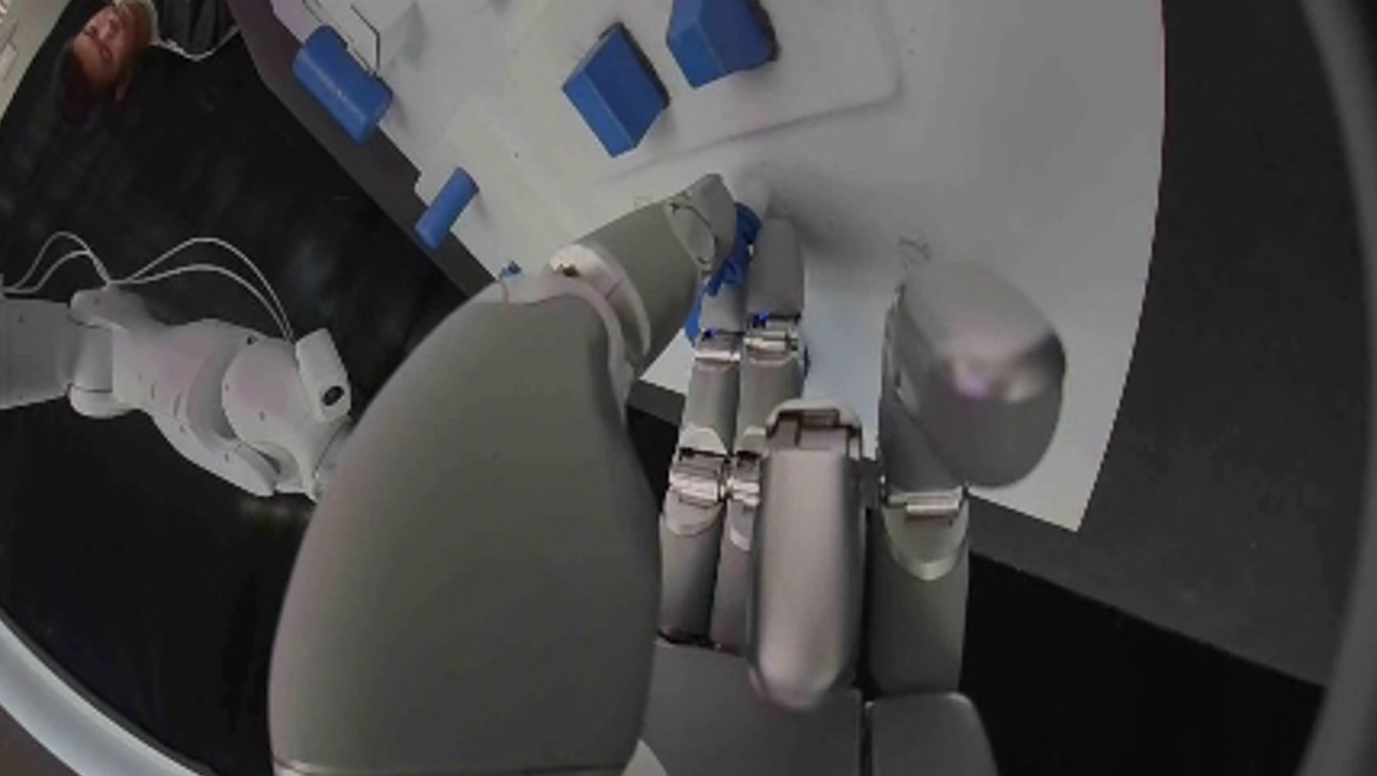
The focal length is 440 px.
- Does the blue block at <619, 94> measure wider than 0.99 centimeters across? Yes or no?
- yes
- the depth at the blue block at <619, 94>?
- 9.8 centimeters
